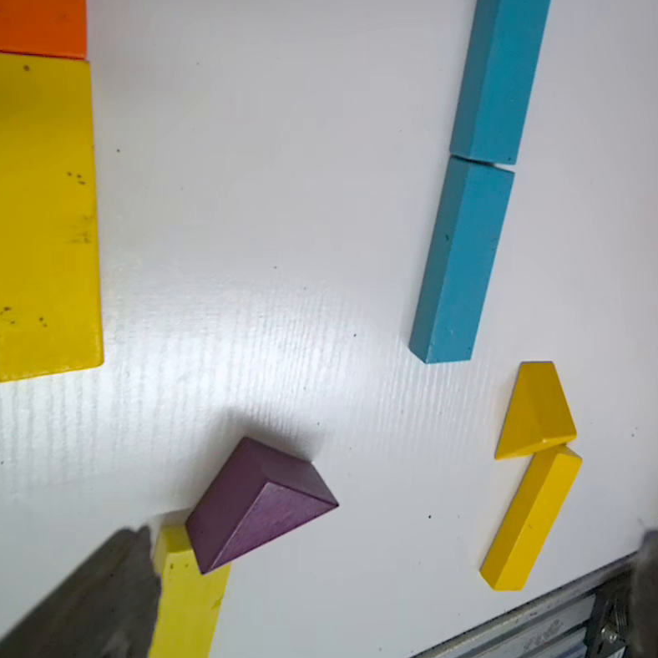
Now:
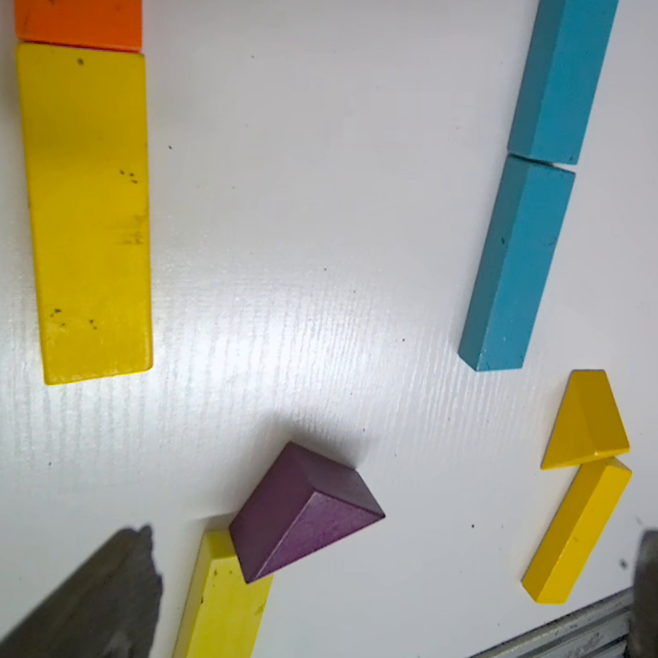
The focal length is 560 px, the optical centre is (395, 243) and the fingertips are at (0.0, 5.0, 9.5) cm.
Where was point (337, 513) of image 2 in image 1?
[290, 502]
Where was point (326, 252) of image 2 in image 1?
[275, 251]
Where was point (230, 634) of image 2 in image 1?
[188, 627]
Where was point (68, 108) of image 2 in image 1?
[15, 112]
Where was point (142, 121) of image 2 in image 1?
[88, 124]
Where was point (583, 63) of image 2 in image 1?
[517, 70]
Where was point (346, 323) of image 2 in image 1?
[298, 319]
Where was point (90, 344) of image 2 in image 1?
[40, 342]
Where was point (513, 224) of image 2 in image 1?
[456, 221]
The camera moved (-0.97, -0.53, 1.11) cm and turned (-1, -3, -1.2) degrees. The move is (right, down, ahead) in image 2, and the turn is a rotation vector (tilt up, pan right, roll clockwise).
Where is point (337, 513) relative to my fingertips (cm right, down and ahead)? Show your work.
Same point in image 1: (290, 502)
Lens distortion: small
Without the rotation = (290, 502) rotated by (1, 3, 1.2) degrees = (316, 486)
Shift in y = 486 - 513 = -27 px
Pixels from centre = 486 - 243 = 243 px
Depth = (focal length * move down - pixels from centre * move ahead) / shift = (560 * (-0.53) - 243 * 1.11) / (-27) = (-296.8 - 269.73) / (-27) = -566.53 / (-27) = 21.0 cm
Right of the camera ≈ -2.2 cm
Down from the camera ≈ 9.5 cm
Offset = (right, down, depth) - fingertips = (-2.2, 9.5, 21.0) - (0.0, 5.0, 9.5) = (-2.2, 4.5, 11.5) cm
If I closed now, would that point be between the fingertips? no
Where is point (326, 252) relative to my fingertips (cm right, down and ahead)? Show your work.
Same point in image 1: (275, 251)
Lens distortion: small
Without the rotation = (275, 251) rotated by (1, 3, 1.2) degrees = (305, 239)
Shift in x = 305 - 326 = -21 px
Pixels from centre = 305 - 395 = -90 px
Depth = (focal length * move right - pixels from centre * move ahead) / shift = (560 * (-0.97) - (-90) * 1.11) / (-21) = (-543.2 - (-99.9)) / (-21) = -443.3 / (-21) = 21.1 cm
Right of the camera = (x - centre x) * depth / focal length = (326 - 395) * 21.1 / 560 = -2.6 cm
Down from the camera = (y - centre y) * depth / focal length = (252 - 243) * 21.1 / 560 = 0.3 cm
Offset = (right, down, depth) - fingertips = (-2.6, 0.3, 21.1) - (0.0, 5.0, 9.5) = (-2.6, -4.7, 11.6) cm
If I closed now, would that point be between the fingertips? no
